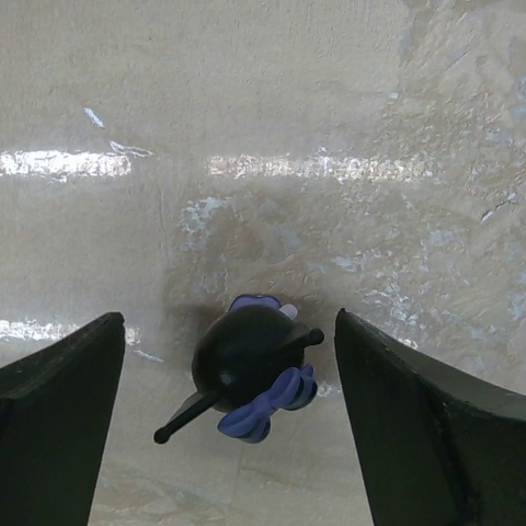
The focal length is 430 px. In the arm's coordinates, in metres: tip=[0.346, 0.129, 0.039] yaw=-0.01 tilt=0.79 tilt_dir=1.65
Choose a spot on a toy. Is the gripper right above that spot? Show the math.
Toy: pixel (251, 373)
Where the gripper would land: (228, 321)
Gap right in the image ≈ 0.009 m
Gap up in the image ≈ -0.009 m
Image right, in the arm's axes = (cos(yaw), sin(yaw)) = (cos(-0.01), sin(-0.01)) = (1.000, -0.010)
Image up, in the arm's axes = (-sin(yaw), cos(yaw)) = (0.010, 1.000)
Move = gap right × image right + gap up × image up = 0.009 × (1.000, -0.010) + (-0.009) × (0.010, 1.000) = (0.009, -0.009) m
Target = tip + move = (0.346, 0.129) + (0.009, -0.009) = (0.355, 0.120) m
Distance to move = √(0.009² + (-0.009)²) = 0.013 m
Lined up (within 0.02 m)? 0.013 < 0.02, so yes
